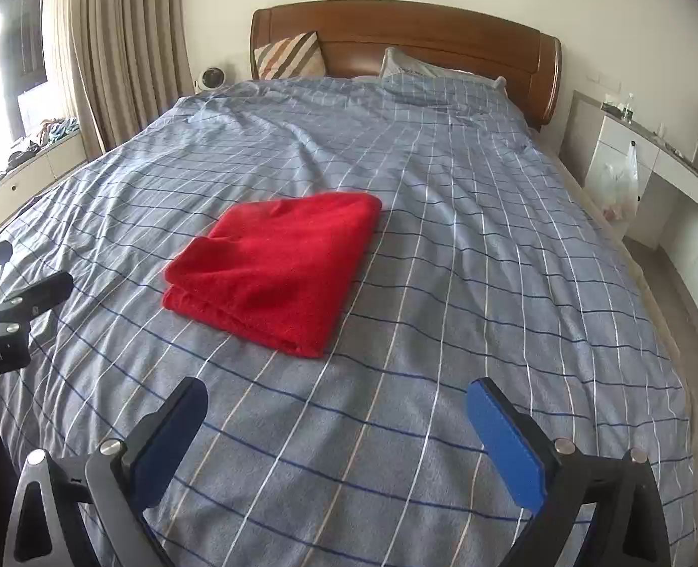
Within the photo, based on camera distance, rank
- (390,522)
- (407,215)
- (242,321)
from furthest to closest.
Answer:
(407,215) → (242,321) → (390,522)

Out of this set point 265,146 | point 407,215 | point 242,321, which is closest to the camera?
point 242,321

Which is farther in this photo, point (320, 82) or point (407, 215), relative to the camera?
point (320, 82)

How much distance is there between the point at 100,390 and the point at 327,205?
37.4cm

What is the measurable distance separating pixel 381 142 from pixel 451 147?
189mm

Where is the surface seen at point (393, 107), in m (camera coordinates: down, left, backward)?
(-0.633, -0.165, -0.978)

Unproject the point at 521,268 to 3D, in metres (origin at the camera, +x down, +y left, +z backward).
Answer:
(-0.020, -0.231, -0.368)

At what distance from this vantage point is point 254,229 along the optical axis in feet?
1.273

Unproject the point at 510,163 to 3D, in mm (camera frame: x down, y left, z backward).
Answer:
(-318, -429, -694)

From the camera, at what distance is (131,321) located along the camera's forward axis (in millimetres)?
287

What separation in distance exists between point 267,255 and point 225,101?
998 mm

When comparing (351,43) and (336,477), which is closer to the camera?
(336,477)

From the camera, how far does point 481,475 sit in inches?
7.74

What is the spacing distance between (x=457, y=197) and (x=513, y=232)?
0.122m

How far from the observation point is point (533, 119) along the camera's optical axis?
1265 mm

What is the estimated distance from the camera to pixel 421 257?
14.67 inches

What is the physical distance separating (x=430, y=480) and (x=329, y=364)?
0.433ft

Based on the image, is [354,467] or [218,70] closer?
[354,467]

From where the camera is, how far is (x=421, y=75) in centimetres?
115.8

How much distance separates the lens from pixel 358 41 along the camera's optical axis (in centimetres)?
126.9

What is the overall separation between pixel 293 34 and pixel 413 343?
1.839 meters

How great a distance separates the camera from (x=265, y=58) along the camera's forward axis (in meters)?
1.345

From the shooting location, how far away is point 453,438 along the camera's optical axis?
219mm
